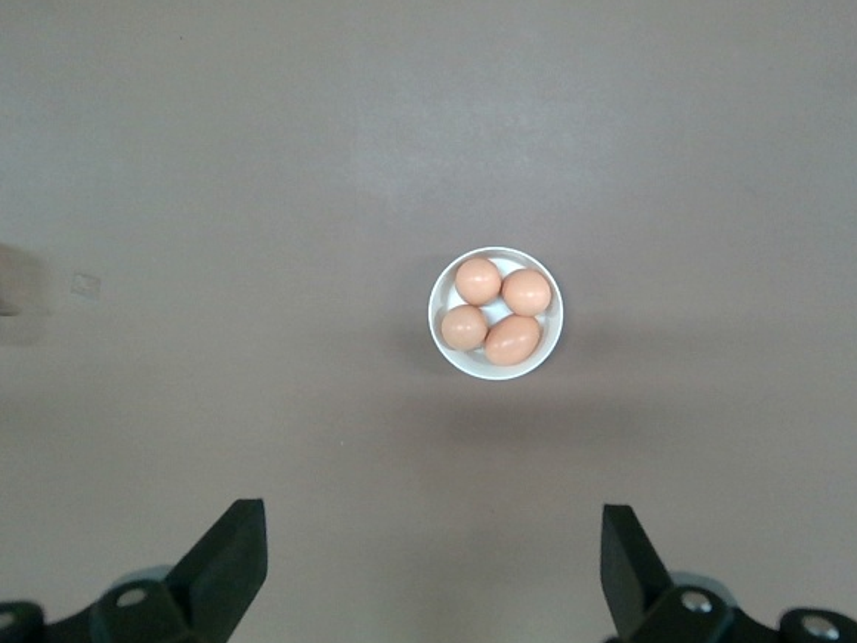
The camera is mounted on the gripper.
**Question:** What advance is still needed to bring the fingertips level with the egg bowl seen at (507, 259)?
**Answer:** 14.5 in.

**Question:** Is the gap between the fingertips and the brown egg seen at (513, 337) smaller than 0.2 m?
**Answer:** No.

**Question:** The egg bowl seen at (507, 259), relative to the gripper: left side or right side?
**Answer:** Right.

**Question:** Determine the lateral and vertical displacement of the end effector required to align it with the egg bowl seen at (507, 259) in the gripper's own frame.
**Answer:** Right 1.7 in, then up 2.4 in.

